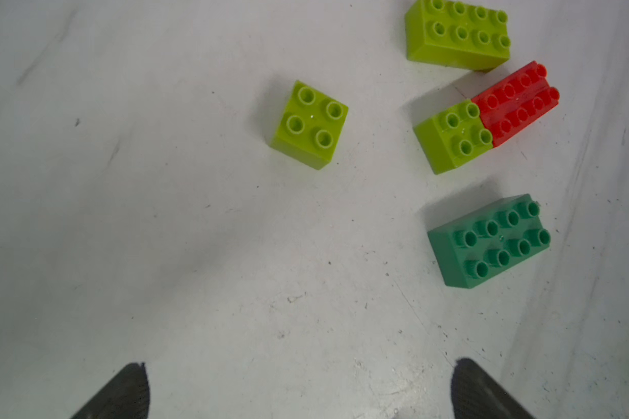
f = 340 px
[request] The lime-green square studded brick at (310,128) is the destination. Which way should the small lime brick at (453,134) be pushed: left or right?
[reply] left
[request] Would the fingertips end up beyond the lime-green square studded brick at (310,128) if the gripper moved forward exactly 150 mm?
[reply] yes
